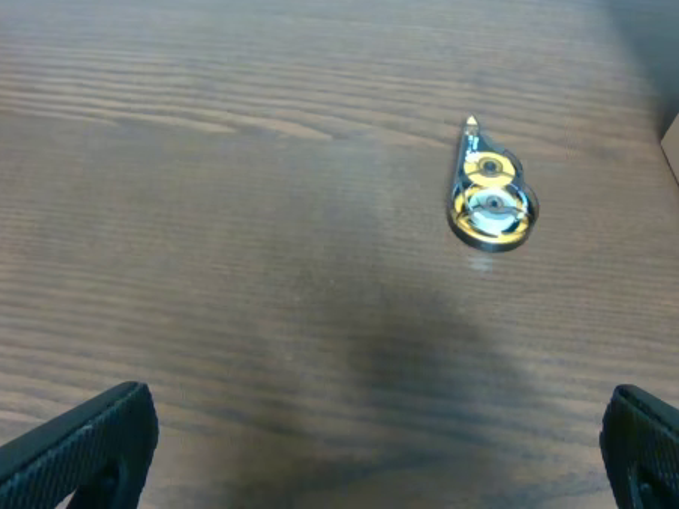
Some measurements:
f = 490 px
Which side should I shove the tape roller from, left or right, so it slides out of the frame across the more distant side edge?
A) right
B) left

A)

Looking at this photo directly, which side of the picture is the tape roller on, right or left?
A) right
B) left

A)

